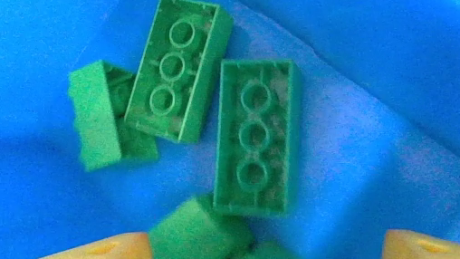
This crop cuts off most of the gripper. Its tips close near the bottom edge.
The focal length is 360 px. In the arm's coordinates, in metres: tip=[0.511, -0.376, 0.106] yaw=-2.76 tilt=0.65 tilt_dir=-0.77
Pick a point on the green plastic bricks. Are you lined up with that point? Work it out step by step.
Green plastic bricks: pixel (254, 136)
Where the gripper would land, going straight down: (311, 218)
Gap right in the picture ~ -0.020 m
Gap up in the picture ~ 0.035 m
Picture right, in the arm's axes = (cos(yaw), sin(yaw)) = (cos(-2.76), sin(-2.76)) = (-0.928, -0.372)
Picture up, in the arm's axes = (-sin(yaw), cos(yaw)) = (0.372, -0.928)
Move = gap right * picture right + gap up * picture up = -0.020 * (-0.928, -0.372) + 0.035 * (0.372, -0.928) = (0.032, -0.025) m
Target = tip + move = (0.511, -0.376) + (0.032, -0.025) = (0.543, -0.401) m
Distance to move = sqrt(0.032**2 + (-0.025)**2) = 0.041 m
Lined up (within 0.02 m)? 0.041 >= 0.02, so no
